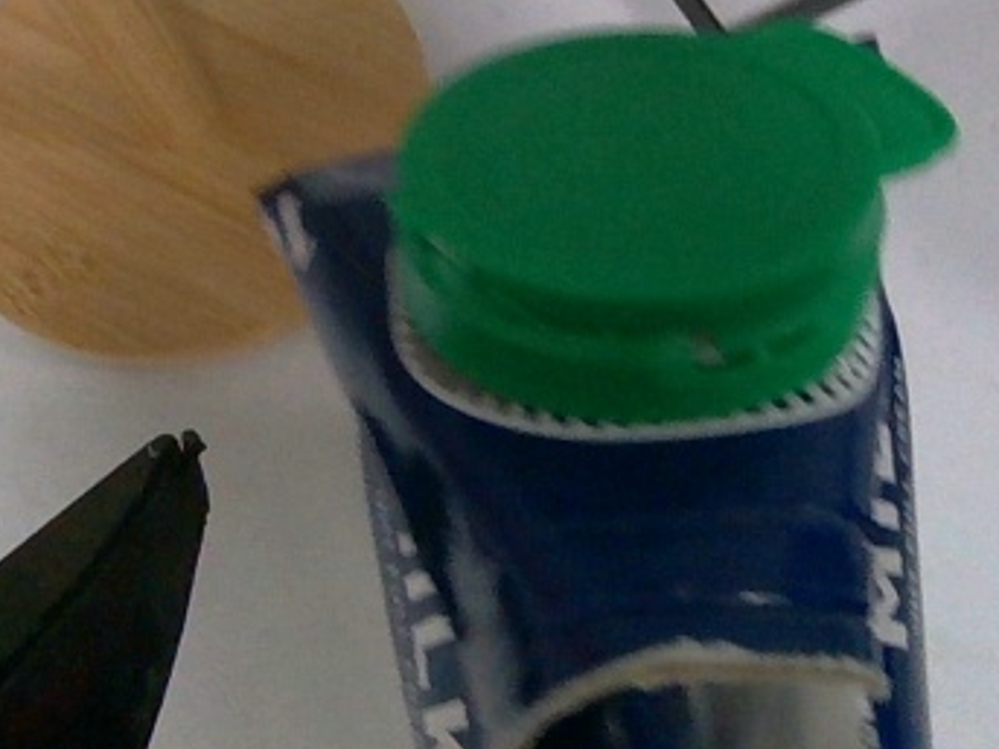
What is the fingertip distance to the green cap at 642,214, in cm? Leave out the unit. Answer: 3.9
